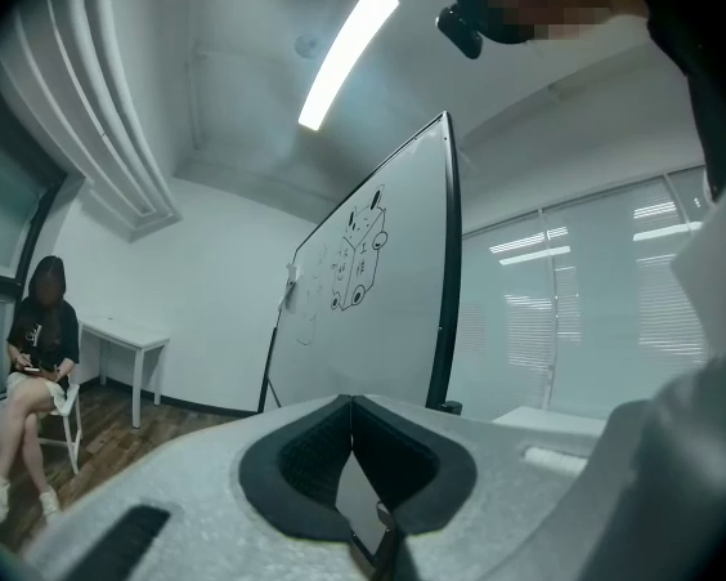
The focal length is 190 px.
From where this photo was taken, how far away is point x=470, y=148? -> 2.169 meters.
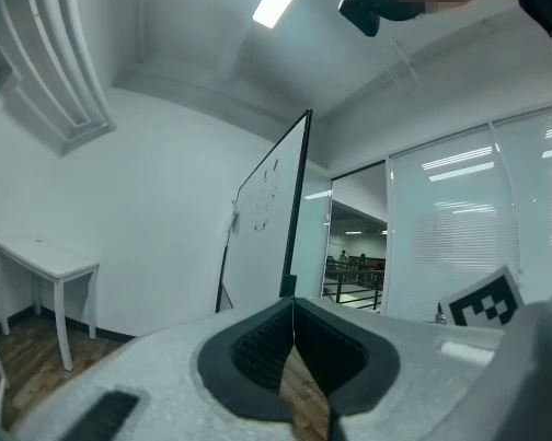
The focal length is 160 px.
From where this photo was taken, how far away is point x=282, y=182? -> 0.577 meters.
